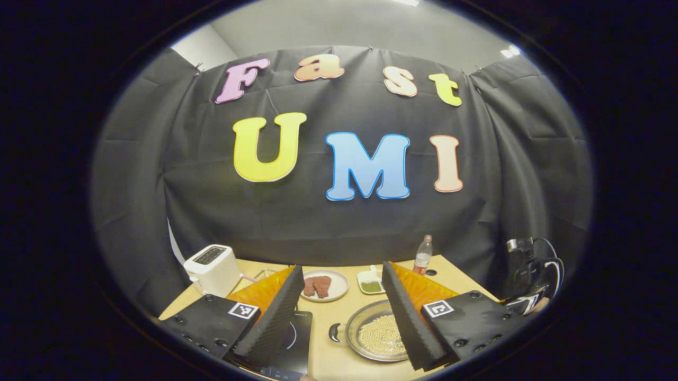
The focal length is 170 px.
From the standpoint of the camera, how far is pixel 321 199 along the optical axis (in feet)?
2.392

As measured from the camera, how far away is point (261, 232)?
0.735 meters

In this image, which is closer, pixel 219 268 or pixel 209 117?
pixel 219 268

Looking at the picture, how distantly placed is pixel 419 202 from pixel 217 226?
1.041m

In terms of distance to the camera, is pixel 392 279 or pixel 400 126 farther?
pixel 400 126

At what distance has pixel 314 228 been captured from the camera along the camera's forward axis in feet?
2.448

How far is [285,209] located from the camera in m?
0.727

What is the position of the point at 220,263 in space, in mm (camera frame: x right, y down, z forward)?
(-451, 305, 472)

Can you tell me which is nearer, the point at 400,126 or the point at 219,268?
the point at 219,268

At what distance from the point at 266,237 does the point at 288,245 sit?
114mm

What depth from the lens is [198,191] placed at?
2.184 feet

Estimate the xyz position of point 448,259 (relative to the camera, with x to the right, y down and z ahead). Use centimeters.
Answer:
(67.6, 45.9, 80.2)

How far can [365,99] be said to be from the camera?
0.678 m

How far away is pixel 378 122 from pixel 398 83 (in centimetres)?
33.3

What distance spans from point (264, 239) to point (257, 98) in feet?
2.631

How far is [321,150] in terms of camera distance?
70.1 cm

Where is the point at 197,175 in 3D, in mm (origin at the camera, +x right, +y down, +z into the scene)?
(-744, -107, 654)

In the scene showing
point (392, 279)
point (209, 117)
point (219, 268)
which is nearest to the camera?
point (392, 279)

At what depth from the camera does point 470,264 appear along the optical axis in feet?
2.662

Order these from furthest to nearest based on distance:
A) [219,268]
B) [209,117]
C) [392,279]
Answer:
[209,117] > [219,268] > [392,279]

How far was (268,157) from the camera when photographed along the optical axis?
69.3cm

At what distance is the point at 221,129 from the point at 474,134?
1410mm

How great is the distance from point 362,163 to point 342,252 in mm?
480
